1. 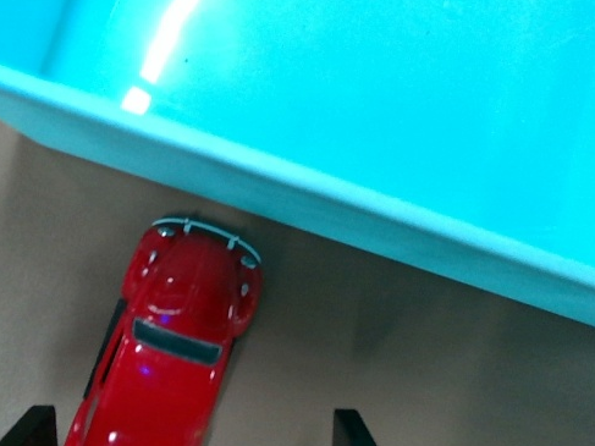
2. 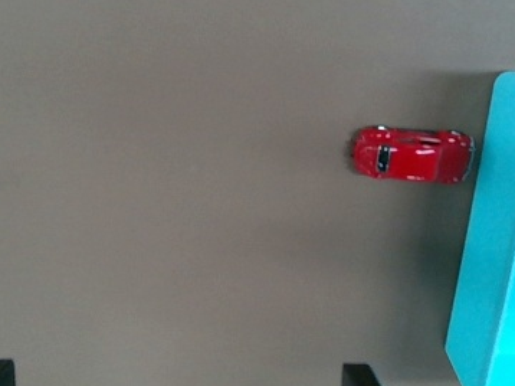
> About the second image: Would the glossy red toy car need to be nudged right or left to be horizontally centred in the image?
left
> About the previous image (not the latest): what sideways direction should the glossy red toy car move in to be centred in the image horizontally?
right
